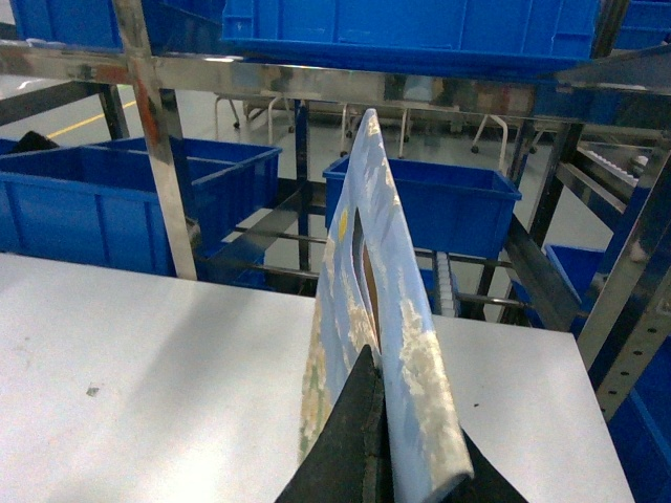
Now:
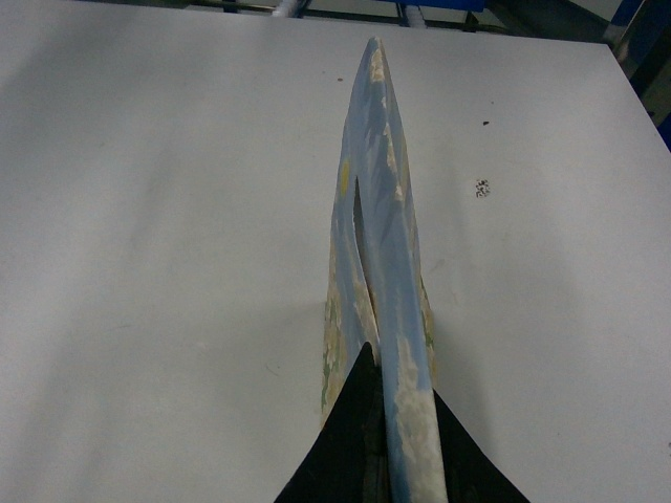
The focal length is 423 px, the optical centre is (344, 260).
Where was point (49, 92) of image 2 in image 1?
[198, 362]
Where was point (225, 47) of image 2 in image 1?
[306, 328]
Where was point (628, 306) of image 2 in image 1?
out of view
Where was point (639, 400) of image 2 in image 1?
out of view
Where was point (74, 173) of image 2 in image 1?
[211, 431]
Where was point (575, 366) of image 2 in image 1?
out of view
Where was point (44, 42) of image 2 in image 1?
[195, 319]
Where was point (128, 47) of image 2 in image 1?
[245, 325]
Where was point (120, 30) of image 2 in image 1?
[240, 310]
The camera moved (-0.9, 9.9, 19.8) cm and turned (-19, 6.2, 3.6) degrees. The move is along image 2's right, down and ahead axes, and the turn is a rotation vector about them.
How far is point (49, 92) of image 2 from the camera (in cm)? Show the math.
Same point in image 1: (198, 362)
Lens distortion: small
Without the rotation = (198, 362) rotated by (19, -6.2, -3.6) degrees = (152, 231)
Shift in y = 231 - 92 = 139 px
Pixels from centre = 231 - 260 = -29 px
Depth = (focal length × move down - pixels from centre × move ahead) / shift = (423 × 9.9 - (-29) × 19.8) / 139 = (4187.7 - (-574.2)) / 139 = 4761.9 / 139 = 34.3 cm
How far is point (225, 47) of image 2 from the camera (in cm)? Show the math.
Same point in image 1: (306, 328)
Lens distortion: small
Without the rotation = (306, 328) rotated by (19, -6.2, -3.6) degrees = (259, 190)
Shift in y = 190 - 47 = 143 px
Pixels from centre = 190 - 260 = -70 px
Depth = (focal length × move down - pixels from centre × move ahead) / shift = (423 × 9.9 - (-70) × 19.8) / 143 = (4187.7 - (-1386)) / 143 = 5573.7 / 143 = 39.0 cm
